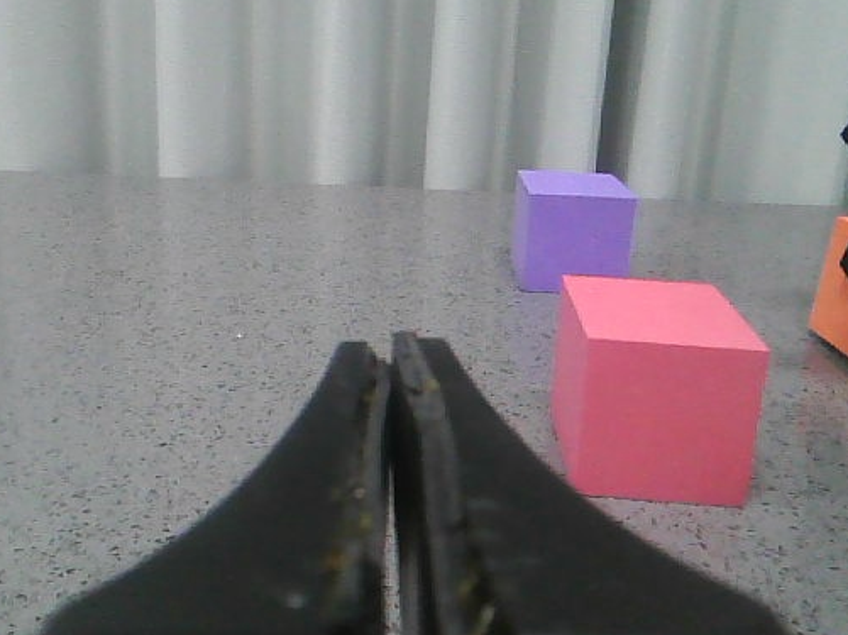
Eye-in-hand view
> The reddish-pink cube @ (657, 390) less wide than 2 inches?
No.
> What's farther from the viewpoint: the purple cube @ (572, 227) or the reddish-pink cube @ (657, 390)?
purple cube
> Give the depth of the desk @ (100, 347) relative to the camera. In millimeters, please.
399
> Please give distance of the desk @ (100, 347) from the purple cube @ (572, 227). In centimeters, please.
26.2
